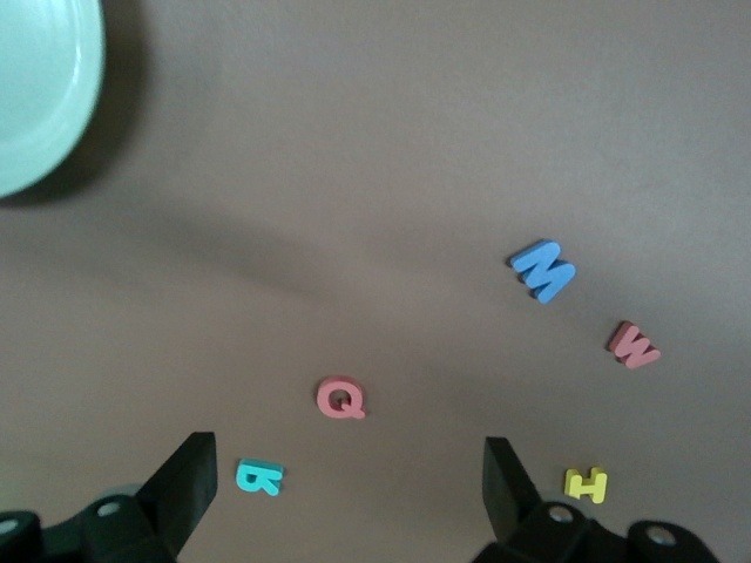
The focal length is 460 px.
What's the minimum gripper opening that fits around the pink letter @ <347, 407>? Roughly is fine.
33 millimeters

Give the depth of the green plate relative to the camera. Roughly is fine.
245 millimeters

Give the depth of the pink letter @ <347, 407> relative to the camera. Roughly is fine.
333 millimeters

